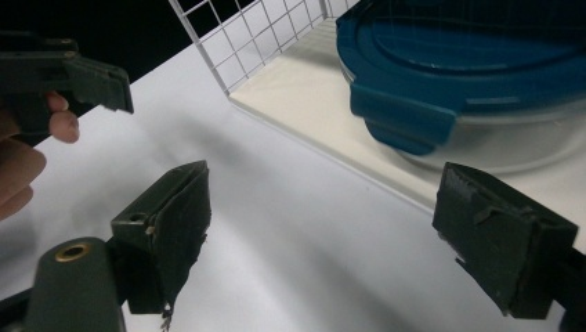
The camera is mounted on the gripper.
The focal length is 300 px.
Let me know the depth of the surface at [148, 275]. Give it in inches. About 2.6 inches.
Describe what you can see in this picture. A clear container with a blue lid sits on a cream-coloured board beside a white wire grid, with your open dark gripper jaws in the foreground and a hand and part of another dark gripper at the left.
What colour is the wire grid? White
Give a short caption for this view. Open gripper facing a lidded container
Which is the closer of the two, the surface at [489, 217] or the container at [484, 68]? The surface at [489, 217].
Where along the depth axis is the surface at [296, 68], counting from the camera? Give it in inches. About 11.9 inches.
